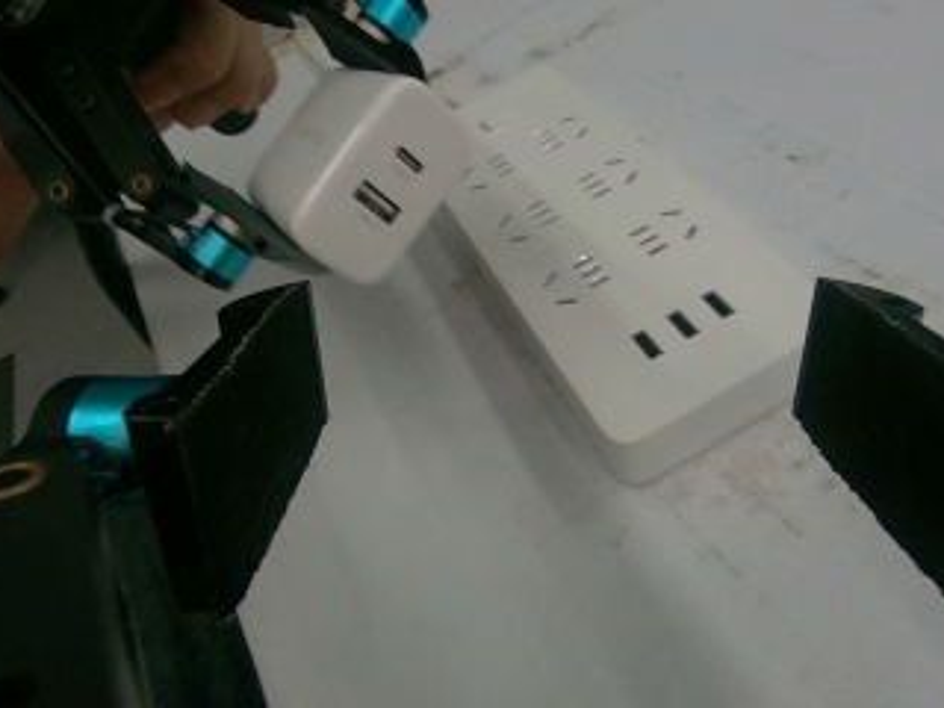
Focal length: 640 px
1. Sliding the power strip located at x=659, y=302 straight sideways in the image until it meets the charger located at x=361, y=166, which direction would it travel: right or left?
left
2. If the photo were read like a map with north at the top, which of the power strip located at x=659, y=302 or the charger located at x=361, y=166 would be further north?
the charger
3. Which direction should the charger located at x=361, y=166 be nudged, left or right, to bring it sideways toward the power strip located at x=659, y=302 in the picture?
right
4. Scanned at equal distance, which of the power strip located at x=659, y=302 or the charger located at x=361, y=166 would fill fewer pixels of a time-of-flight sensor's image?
the charger
